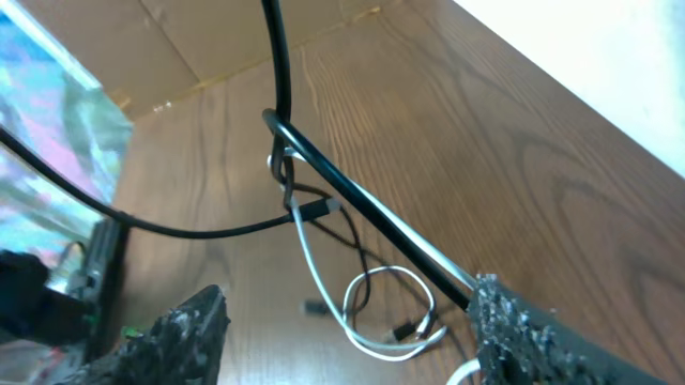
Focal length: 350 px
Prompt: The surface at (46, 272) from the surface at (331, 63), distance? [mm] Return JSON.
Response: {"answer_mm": 597}

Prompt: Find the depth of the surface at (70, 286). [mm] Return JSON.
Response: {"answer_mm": 522}

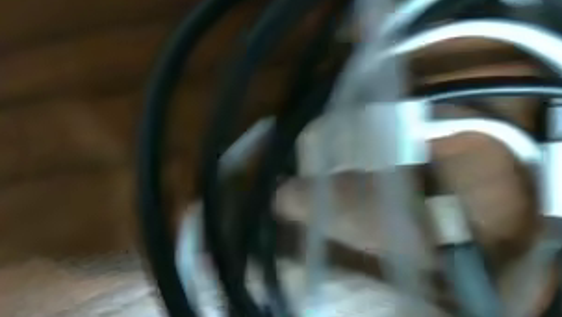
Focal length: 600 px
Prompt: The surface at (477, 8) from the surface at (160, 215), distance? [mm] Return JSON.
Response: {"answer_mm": 75}

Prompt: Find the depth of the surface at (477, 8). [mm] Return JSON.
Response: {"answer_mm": 119}

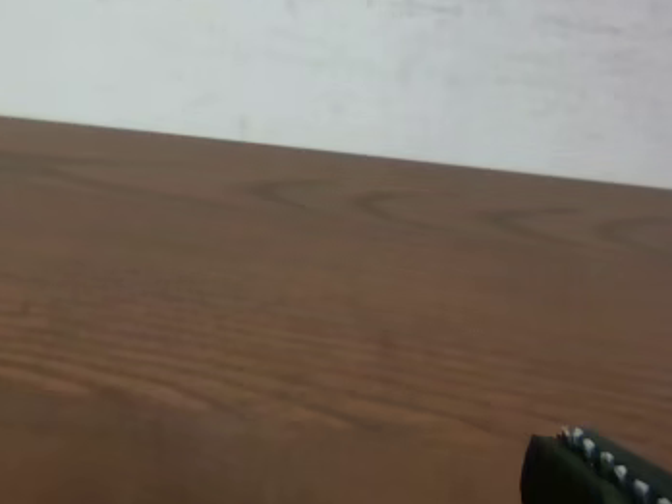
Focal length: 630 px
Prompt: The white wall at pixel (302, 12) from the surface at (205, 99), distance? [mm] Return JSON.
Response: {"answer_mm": 121}

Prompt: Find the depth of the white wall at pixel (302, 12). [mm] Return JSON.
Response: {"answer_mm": 553}

